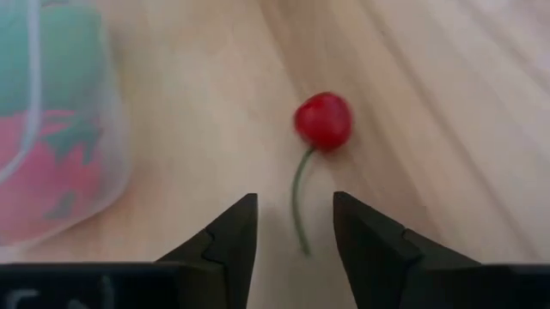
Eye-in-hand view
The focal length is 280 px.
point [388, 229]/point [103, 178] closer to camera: point [388, 229]
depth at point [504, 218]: 3.7 inches
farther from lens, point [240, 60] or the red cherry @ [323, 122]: point [240, 60]
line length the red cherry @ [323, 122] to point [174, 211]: 2.9 inches
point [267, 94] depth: 5.2 inches
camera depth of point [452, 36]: 4.7 inches
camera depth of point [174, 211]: 4.8 inches
